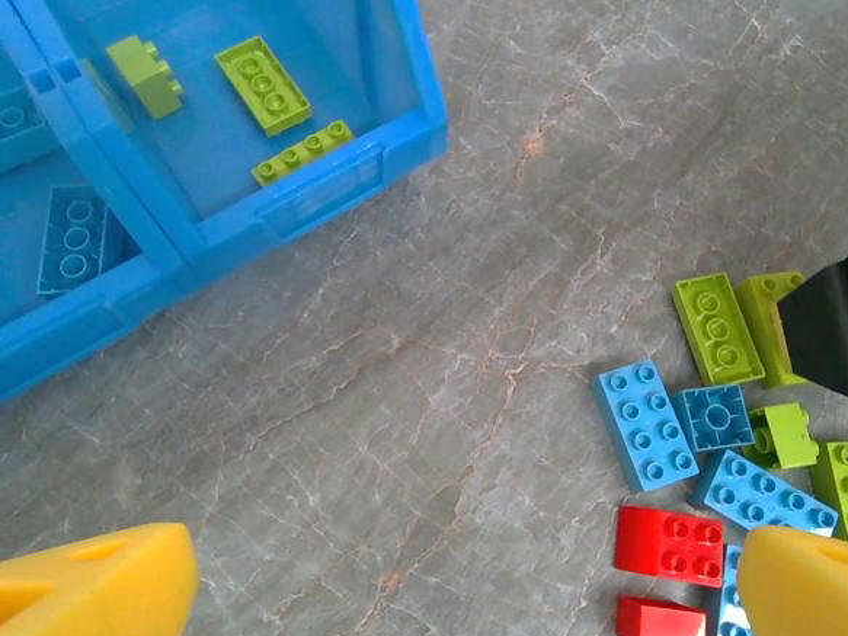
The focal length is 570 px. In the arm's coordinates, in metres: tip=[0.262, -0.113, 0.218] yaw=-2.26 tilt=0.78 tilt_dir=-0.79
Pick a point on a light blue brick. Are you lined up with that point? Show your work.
Light blue brick: pixel (70, 237)
Spot straight below the gripper: (432, 536)
Gap right in the picture ≈ -0.194 m
Gap up in the picture ≈ 0.150 m
Picture right, in the arm's axes = (cos(yaw), sin(yaw)) = (cos(-2.26), sin(-2.26)) = (-0.636, -0.772)
Picture up, in the arm's axes = (-sin(yaw), cos(yaw)) = (0.772, -0.636)
Move = gap right * picture right + gap up * picture up = -0.194 * (-0.636, -0.772) + 0.150 * (0.772, -0.636) = (0.239, 0.054) m
Goal = tip + move = (0.262, -0.113) + (0.239, 0.054) = (0.501, -0.059) m
Length of the move = sqrt(0.239^2 + 0.054^2) = 0.245 m
Lined up (within 0.02 m)? 0.245 >= 0.02, so no
